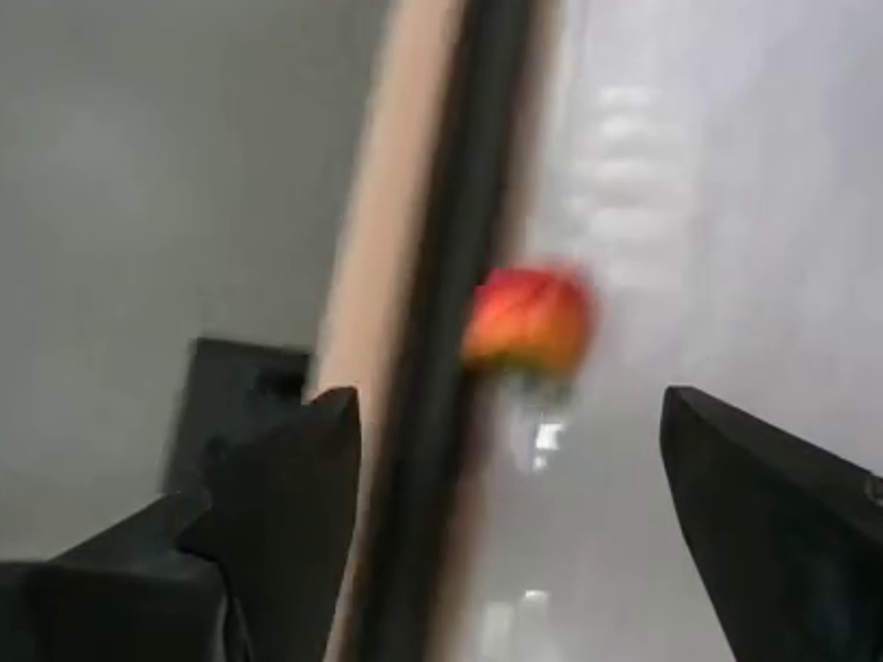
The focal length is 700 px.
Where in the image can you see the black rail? column 472, row 167
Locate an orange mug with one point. Orange mug not visible.
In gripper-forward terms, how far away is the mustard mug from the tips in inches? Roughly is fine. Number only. No mustard mug in this image.
